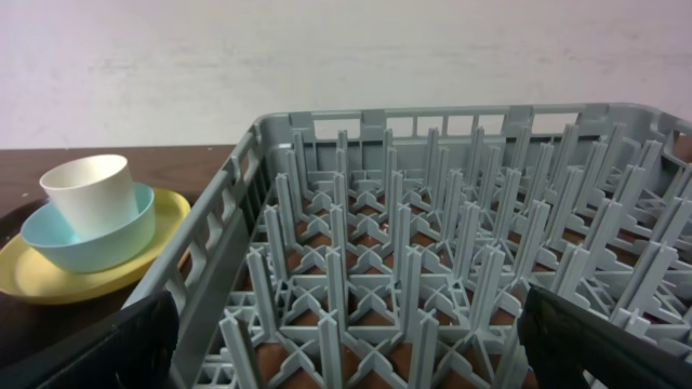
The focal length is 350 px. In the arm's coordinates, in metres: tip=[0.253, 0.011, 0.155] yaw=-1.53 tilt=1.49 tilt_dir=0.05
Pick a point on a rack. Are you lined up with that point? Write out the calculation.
Rack: pixel (434, 216)
Where the gripper would land if lowered vertically: below the image
Gap right in the image: about 0.091 m
Gap up in the image: about 0.266 m
Image right, in the arm's axes = (cos(yaw), sin(yaw)) = (cos(-1.53), sin(-1.53)) = (0.041, -0.999)
Image up, in the arm's axes = (-sin(yaw), cos(yaw)) = (0.999, 0.041)
Move = gap right * image right + gap up * image up = 0.091 * (0.041, -0.999) + 0.266 * (0.999, 0.041) = (0.269, -0.080) m
Goal = tip + move = (0.253, 0.011) + (0.269, -0.080) = (0.522, -0.069) m
Distance to move = sqrt(0.269^2 + (-0.080)^2) = 0.281 m
Lined up (within 0.02 m)? 0.281 >= 0.02, so no
